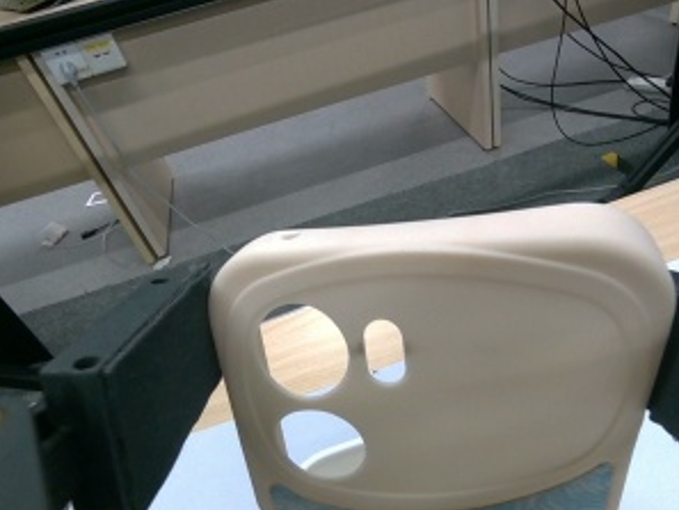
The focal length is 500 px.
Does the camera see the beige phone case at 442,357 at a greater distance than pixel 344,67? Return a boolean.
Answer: False
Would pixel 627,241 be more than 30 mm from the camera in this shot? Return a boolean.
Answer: True
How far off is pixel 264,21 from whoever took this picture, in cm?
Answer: Estimated at 135.2 cm.
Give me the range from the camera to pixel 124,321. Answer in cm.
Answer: I'd estimate 7.6 cm.
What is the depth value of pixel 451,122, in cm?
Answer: 192.4 cm from the camera.
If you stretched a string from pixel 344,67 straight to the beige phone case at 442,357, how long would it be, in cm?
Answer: approx 150.8 cm
